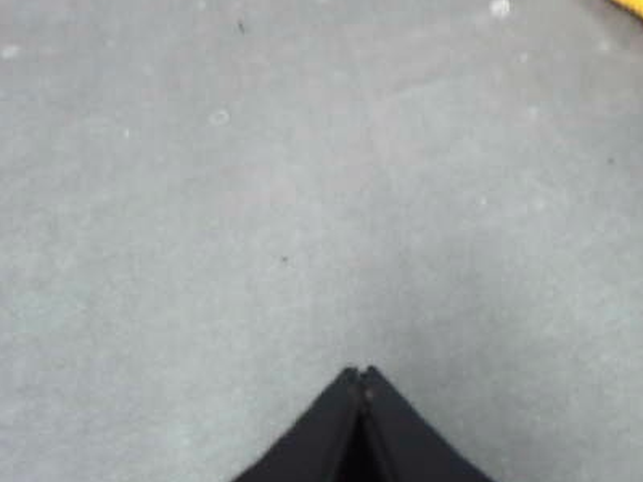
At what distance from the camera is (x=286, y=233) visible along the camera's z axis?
1.579 ft

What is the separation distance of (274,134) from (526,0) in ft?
0.716

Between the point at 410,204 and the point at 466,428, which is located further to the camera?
the point at 410,204

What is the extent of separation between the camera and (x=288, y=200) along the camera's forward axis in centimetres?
49.7

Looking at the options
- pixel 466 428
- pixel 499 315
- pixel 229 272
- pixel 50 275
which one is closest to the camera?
pixel 466 428

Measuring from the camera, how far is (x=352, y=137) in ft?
1.689

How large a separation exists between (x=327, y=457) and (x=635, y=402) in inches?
12.52

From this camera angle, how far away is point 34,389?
0.460 metres

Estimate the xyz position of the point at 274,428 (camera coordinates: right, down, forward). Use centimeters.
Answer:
(-2.6, 10.4, 40.7)

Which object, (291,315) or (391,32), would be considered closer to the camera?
(291,315)

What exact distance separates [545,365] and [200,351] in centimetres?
20.3

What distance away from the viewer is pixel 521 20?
0.541m

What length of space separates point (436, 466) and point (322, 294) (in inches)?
14.05

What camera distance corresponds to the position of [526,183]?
45.7 centimetres

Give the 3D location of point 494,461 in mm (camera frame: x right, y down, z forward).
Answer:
(87, 112, 366)

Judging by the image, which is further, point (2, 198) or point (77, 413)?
point (2, 198)

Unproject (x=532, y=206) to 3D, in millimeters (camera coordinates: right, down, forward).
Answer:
(131, -21, 446)

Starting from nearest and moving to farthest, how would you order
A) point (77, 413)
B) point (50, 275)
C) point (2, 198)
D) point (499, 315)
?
1. point (499, 315)
2. point (77, 413)
3. point (50, 275)
4. point (2, 198)

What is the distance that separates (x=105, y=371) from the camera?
455 mm

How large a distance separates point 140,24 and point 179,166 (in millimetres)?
180

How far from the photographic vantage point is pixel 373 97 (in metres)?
0.533

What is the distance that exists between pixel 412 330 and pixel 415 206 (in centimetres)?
8.9

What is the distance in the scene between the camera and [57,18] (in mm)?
683
